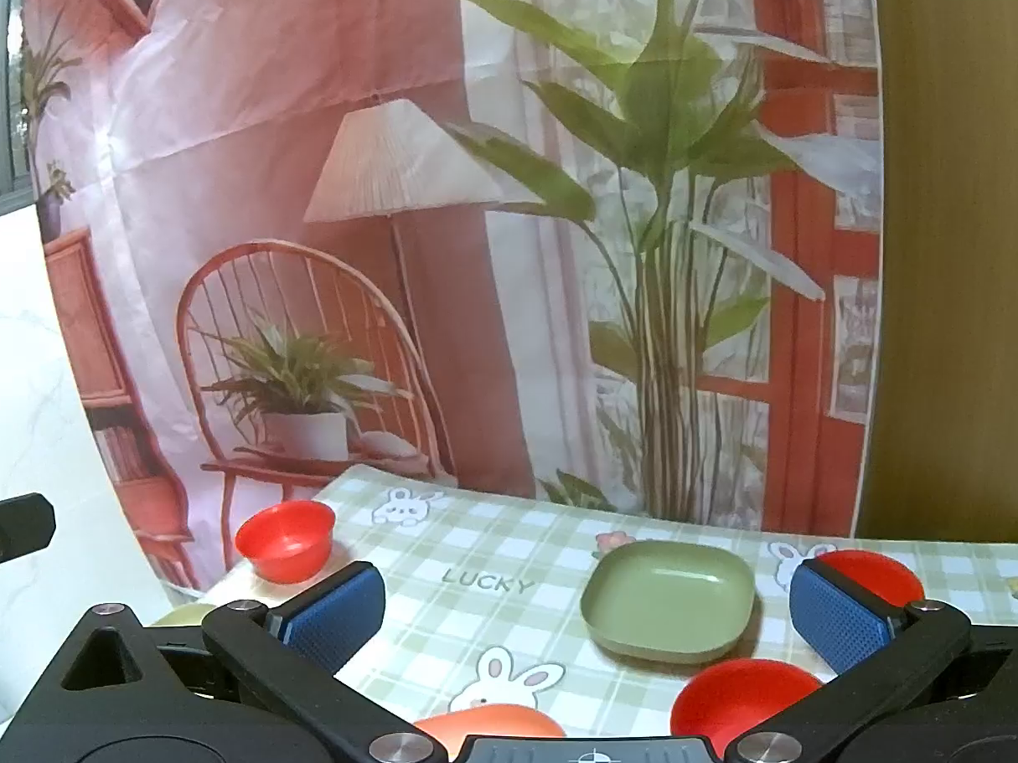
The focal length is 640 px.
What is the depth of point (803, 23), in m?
0.49
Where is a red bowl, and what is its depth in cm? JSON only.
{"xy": [287, 538], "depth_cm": 66.7}
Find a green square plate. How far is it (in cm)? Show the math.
Pixel: (674, 602)
Edge pixels: (585, 587), (750, 615)
Apparent size = √((750 − 585)² + (615 − 587)²) = 167 px
Real size ≈ 15.6 cm
Depth = focal length × real size ÷ apparent size = 640 × 15.6 ÷ 167 = 59.8 cm
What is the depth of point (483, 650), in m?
0.55
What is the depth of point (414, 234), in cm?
67.9
